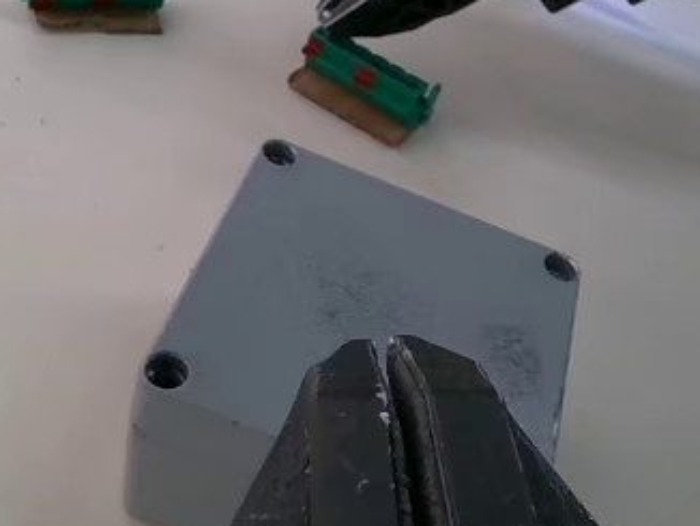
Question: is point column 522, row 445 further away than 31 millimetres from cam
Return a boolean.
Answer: True

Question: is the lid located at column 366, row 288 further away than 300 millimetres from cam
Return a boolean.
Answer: False

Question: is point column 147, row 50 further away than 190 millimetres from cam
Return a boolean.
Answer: True

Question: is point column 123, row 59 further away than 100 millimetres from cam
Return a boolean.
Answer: True

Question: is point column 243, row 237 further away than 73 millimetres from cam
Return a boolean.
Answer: True

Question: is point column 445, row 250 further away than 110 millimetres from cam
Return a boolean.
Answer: True

